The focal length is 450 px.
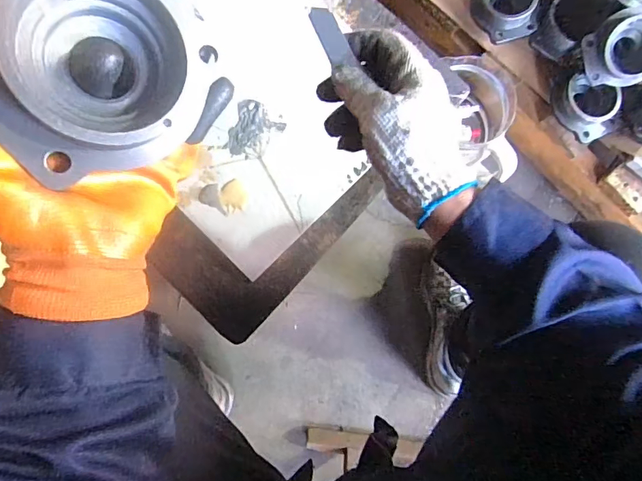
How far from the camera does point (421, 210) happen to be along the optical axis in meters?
0.295

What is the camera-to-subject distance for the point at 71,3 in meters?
0.224

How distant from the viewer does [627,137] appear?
75.0cm

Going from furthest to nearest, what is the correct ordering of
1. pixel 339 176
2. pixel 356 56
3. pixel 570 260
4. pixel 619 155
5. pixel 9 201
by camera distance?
pixel 619 155 > pixel 339 176 > pixel 356 56 > pixel 570 260 > pixel 9 201

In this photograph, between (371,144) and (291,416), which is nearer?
(371,144)

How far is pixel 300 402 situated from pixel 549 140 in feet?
2.138

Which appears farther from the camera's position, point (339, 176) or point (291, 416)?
point (291, 416)

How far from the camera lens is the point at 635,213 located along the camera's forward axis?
802 millimetres

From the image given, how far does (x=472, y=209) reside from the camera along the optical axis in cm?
28.5

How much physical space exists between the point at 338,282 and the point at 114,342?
23.20 inches

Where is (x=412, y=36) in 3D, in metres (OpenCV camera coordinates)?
(0.120, -0.268, 0.586)

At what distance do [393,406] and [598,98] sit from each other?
64.4 cm

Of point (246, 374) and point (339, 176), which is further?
point (246, 374)

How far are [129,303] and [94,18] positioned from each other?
0.153m

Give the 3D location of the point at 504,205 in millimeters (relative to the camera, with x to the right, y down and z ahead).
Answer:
(118, -23, 284)

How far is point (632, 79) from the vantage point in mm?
707

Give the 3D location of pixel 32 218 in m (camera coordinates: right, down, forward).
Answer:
(-0.138, -0.010, 0.222)

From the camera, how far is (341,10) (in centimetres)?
57.9

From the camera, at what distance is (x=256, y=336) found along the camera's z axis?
79.9cm

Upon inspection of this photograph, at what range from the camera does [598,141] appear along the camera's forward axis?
76.8 cm

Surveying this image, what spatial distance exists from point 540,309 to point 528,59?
2.128ft

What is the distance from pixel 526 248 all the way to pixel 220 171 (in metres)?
0.371

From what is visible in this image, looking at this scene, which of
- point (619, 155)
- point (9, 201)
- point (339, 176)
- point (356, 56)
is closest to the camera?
point (9, 201)
